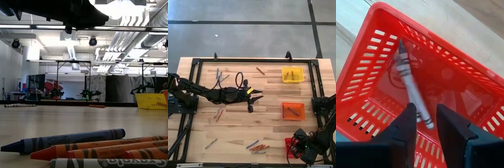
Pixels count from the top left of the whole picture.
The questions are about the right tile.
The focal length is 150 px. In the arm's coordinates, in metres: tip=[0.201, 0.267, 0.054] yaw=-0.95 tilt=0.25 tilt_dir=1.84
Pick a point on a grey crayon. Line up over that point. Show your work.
Grey crayon: pixel (411, 86)
Where the gripper would land: (436, 86)
Gap right in the picture ≈ -0.027 m
Gap up in the picture ≈ 0.001 m
Picture right, in the arm's axes = (cos(yaw), sin(yaw)) = (cos(-0.95), sin(-0.95)) = (0.582, -0.813)
Picture up, in the arm's axes = (-sin(yaw), cos(yaw)) = (0.813, 0.582)
Move = gap right * picture right + gap up * picture up = -0.027 * (0.582, -0.813) + 0.001 * (0.813, 0.582) = (-0.015, 0.023) m
New position = tip + move = (0.201, 0.267) + (-0.015, 0.023) = (0.186, 0.290) m
Length of the move = sqrt((-0.015)^2 + 0.023^2) = 0.027 m
Lined up already (within 0.02 m)? 0.027 >= 0.02, so no
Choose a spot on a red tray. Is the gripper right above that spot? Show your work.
Red tray: pixel (362, 81)
Where the gripper would land: (436, 86)
Gap right in the picture ≈ -0.070 m
Gap up in the picture ≈ 0.008 m
Picture right, in the arm's axes = (cos(yaw), sin(yaw)) = (cos(-0.95), sin(-0.95)) = (0.582, -0.813)
Picture up, in the arm's axes = (-sin(yaw), cos(yaw)) = (0.813, 0.582)
Move = gap right * picture right + gap up * picture up = -0.070 * (0.582, -0.813) + 0.008 * (0.813, 0.582) = (-0.034, 0.062) m
New position = tip + move = (0.201, 0.267) + (-0.034, 0.062) = (0.167, 0.329) m
Length of the move = sqrt((-0.034)^2 + 0.062^2) = 0.071 m
Lined up (within 0.02 m)? 0.071 >= 0.02, so no
